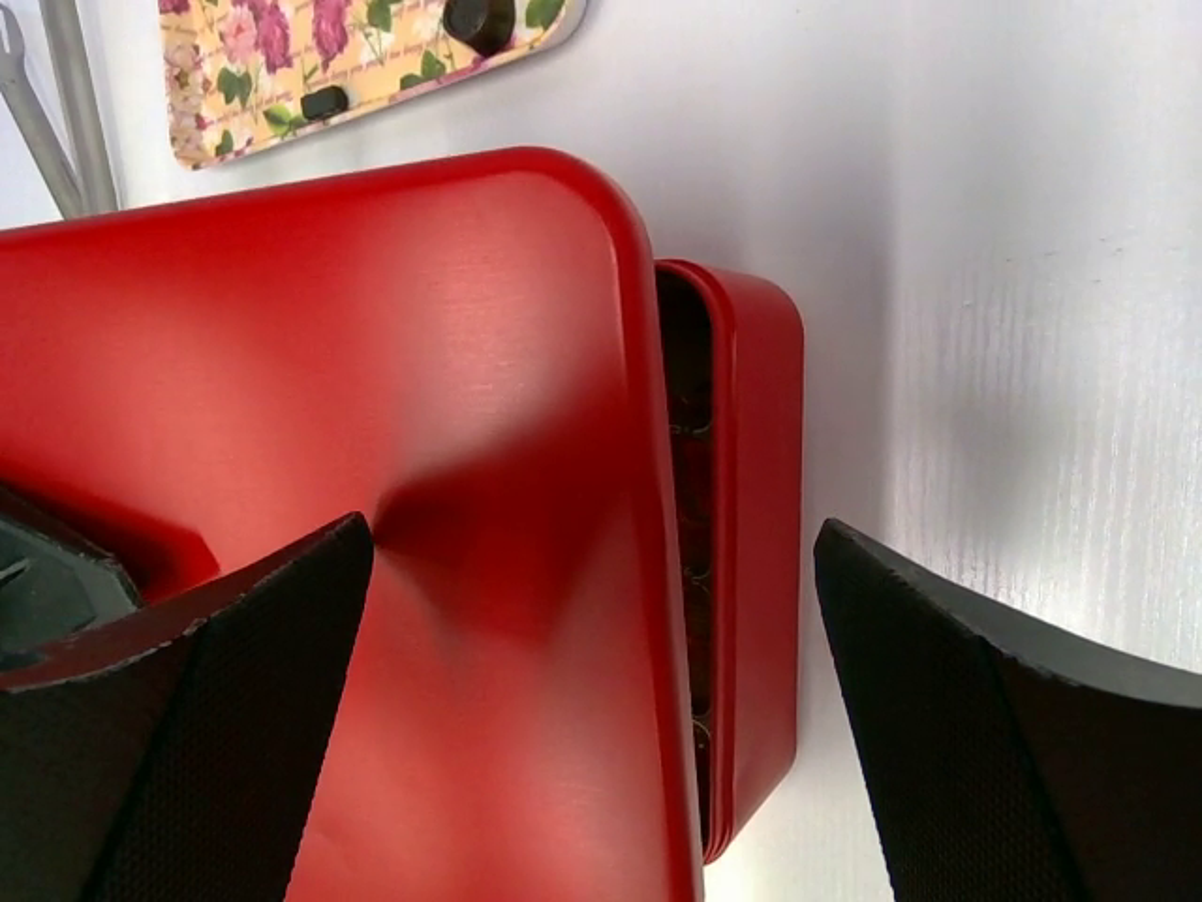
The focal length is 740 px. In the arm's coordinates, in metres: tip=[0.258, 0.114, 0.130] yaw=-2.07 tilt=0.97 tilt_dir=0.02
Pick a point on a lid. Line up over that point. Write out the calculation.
Lid: at (419, 346)
Spot straight below the gripper: (590, 538)
Offset right in the image ≈ -0.021 m
Offset up in the image ≈ 0.038 m
Image right, in the arm's axes = (cos(yaw), sin(yaw)) = (cos(-2.07), sin(-2.07)) = (-0.479, -0.878)
Image up, in the arm's axes = (-sin(yaw), cos(yaw)) = (0.878, -0.479)
Move = offset right · image right + offset up · image up = -0.021 · (-0.479, -0.878) + 0.038 · (0.878, -0.479) = (0.043, 0.000) m
Target = tip + move = (0.258, 0.114) + (0.043, 0.000) = (0.301, 0.114) m
Length of the move = √(0.043² + 0.000²) = 0.043 m
Lined up to begin with (within 0.02 m)? 0.043 ≥ 0.02, so no
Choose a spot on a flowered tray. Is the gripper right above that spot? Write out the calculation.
Flowered tray: at (245, 61)
Spot straight below the gripper: (590, 538)
Offset right in the image ≈ -0.307 m
Offset up in the image ≈ 0.207 m
Image right, in the arm's axes = (cos(yaw), sin(yaw)) = (cos(-2.07), sin(-2.07)) = (-0.479, -0.878)
Image up, in the arm's axes = (-sin(yaw), cos(yaw)) = (0.878, -0.479)
Move = offset right · image right + offset up · image up = -0.307 · (-0.479, -0.878) + 0.207 · (0.878, -0.479) = (0.329, 0.170) m
Target = tip + move = (0.258, 0.114) + (0.329, 0.170) = (0.587, 0.284) m
Length of the move = √(0.329² + 0.170²) = 0.370 m
Lined up (within 0.02 m)? 0.370 ≥ 0.02, so no
